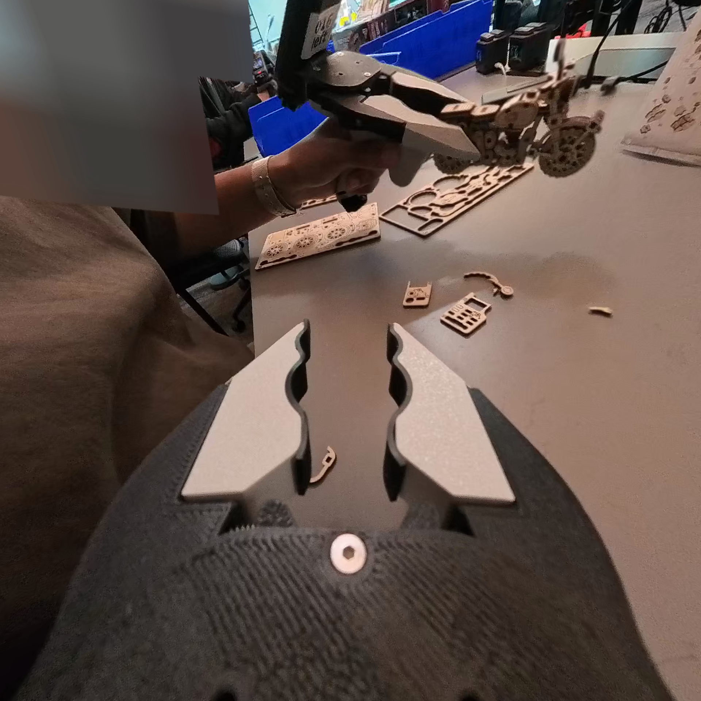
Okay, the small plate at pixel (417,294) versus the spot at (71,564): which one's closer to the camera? the spot at (71,564)
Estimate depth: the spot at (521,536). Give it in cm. about 5.6 centimeters
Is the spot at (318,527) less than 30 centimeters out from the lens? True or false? true
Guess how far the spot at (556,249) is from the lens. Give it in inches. about 9.8 inches
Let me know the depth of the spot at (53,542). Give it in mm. about 131 millimeters
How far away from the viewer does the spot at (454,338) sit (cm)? about 22.1 centimeters
